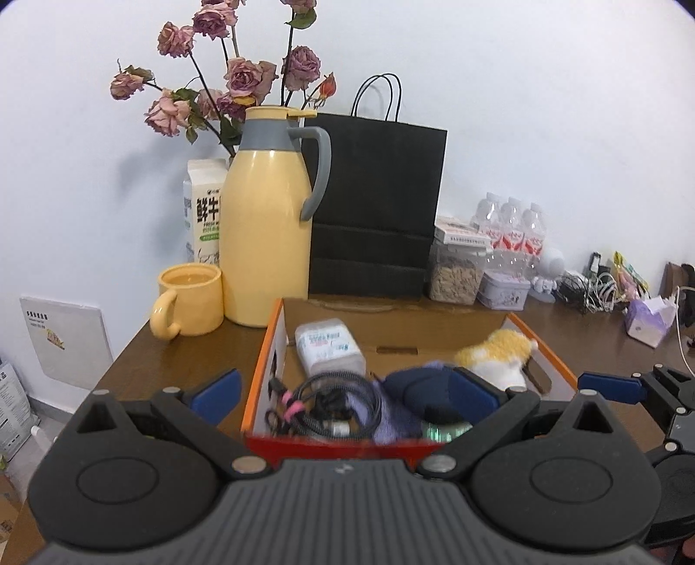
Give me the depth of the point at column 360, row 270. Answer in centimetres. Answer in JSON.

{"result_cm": 60}

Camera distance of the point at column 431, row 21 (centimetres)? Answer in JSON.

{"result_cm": 50}

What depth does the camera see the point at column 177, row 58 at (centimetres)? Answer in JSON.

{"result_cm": 50}

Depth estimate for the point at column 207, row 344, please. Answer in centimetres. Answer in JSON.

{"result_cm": 41}

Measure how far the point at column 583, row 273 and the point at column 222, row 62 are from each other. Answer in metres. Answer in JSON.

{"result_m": 1.06}

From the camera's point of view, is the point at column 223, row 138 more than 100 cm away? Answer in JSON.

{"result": false}

